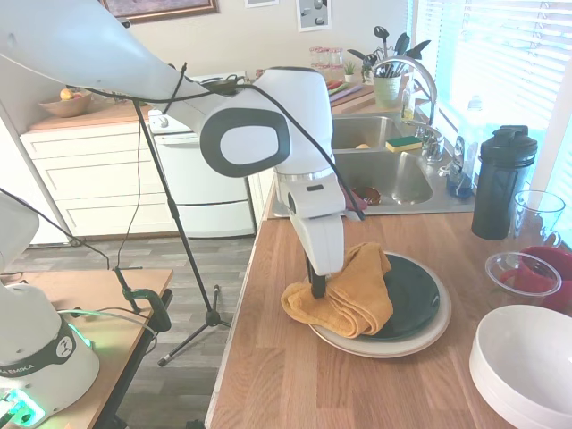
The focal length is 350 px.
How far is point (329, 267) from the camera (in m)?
0.442
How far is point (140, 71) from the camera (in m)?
0.451
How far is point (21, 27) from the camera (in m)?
0.325
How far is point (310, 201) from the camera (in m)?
0.426
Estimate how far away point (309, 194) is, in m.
0.437
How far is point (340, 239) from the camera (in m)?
0.434
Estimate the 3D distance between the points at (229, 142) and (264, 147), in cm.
4.1
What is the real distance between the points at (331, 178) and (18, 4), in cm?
36.7
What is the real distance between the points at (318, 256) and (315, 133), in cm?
15.4
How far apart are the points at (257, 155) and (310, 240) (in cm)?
12.3
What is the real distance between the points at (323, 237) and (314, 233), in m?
0.012
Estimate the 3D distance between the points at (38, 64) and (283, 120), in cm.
26.0
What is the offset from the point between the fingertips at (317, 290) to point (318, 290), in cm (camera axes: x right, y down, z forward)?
0.1, -0.4, -1.0
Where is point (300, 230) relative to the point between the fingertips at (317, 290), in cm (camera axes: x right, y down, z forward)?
-3.1, -10.4, -5.8
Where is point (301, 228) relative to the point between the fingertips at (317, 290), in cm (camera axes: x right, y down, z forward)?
-3.0, -10.7, -6.9
